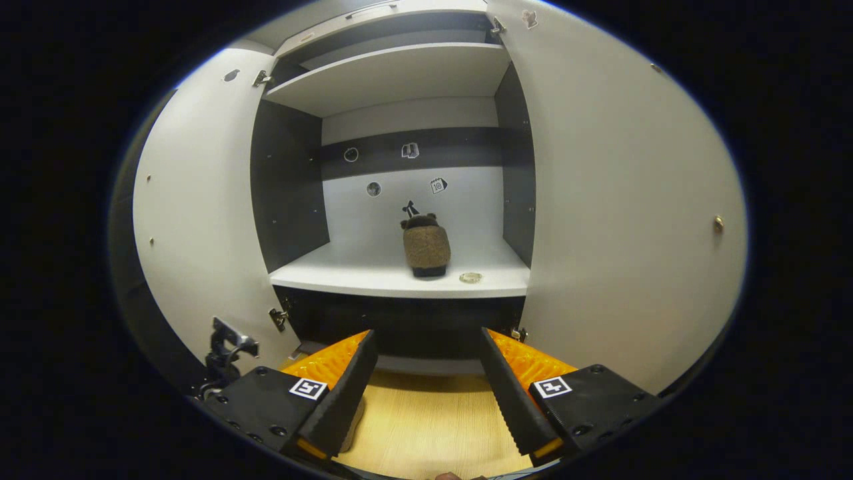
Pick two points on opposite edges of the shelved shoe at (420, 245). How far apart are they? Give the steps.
True size ≈ 6.6 cm
Edges: (403, 248), (448, 242)
Apparent size = sqrt((448 - 403)^2 + (248 - 242)^2) = 45 px
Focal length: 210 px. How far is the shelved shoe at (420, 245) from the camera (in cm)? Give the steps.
Distance = focal length * true size / apparent size = 210 * 6.6 / 45 = 30.8 cm
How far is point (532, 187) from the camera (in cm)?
28.8
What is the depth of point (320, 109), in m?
0.409
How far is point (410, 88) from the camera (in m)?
0.376
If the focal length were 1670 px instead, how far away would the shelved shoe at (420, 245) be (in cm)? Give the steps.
Distance = focal length * true size / apparent size = 1670 * 6.6 / 45 = 244.9 cm
